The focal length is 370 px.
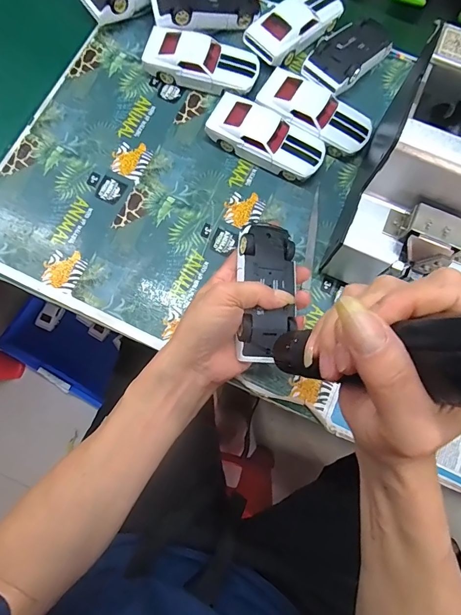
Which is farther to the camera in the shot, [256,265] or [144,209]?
[144,209]

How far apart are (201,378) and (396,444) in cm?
18.5

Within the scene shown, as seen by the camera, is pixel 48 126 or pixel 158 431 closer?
pixel 158 431

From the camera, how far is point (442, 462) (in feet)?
1.17

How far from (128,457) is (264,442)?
783 mm

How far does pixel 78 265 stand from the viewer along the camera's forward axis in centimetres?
39.2

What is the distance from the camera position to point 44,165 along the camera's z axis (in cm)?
41.5

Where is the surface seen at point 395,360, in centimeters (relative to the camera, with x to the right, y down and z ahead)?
(6.6, 2.1, 15.0)

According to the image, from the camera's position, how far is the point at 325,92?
0.41 meters

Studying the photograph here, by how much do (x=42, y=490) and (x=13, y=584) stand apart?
6.6cm

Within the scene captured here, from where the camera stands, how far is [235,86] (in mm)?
422

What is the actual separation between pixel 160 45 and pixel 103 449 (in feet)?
1.41

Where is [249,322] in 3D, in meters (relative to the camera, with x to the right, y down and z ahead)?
(0.017, 0.013, 0.327)

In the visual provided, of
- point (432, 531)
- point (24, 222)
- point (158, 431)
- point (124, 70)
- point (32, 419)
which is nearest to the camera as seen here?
point (432, 531)

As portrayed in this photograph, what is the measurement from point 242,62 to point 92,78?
6.96 inches

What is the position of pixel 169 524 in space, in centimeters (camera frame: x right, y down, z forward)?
(-7.8, 27.6, 47.4)

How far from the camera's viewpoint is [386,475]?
8.34 inches

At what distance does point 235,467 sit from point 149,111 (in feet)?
2.17

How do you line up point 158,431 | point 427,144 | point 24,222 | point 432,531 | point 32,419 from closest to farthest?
1. point 432,531
2. point 427,144
3. point 158,431
4. point 24,222
5. point 32,419

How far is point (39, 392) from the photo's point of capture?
3.582 feet

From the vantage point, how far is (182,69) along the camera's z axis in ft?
1.36

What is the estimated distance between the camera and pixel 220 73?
1.379ft

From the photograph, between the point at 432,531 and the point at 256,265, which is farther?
the point at 256,265
